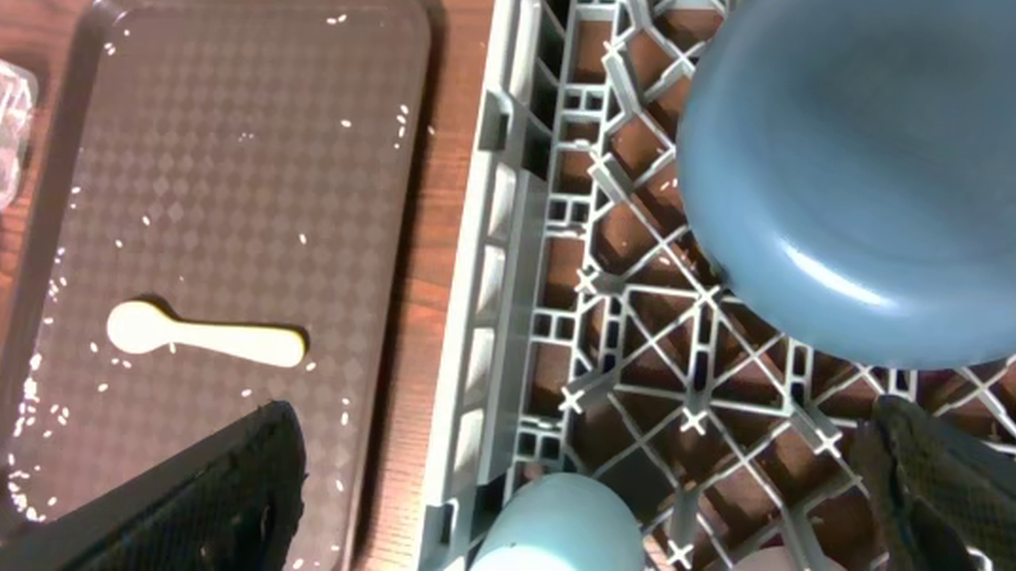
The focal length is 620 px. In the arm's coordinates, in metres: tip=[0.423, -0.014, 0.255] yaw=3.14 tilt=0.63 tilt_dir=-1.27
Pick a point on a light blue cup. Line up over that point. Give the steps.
Light blue cup: at (566, 530)
Going straight down, the gripper lands at: (672, 369)
Error right in the picture ~ -0.038 m
Error up in the picture ~ -0.060 m
Picture right, in the arm's axes = (cos(yaw), sin(yaw)) = (cos(3.14), sin(3.14)) = (-1.000, 0.002)
Picture up, in the arm's axes = (-sin(yaw), cos(yaw)) = (-0.002, -1.000)
Move = error right * picture right + error up * picture up = -0.038 * (-1.000, 0.002) + (-0.060) * (-0.002, -1.000) = (0.038, 0.060) m
Goal = tip + move = (0.423, -0.014) + (0.038, 0.060) = (0.461, 0.046) m
Distance to move = sqrt(0.038**2 + 0.060**2) = 0.071 m
Already lined up (within 0.02 m)? 0.071 >= 0.02, so no
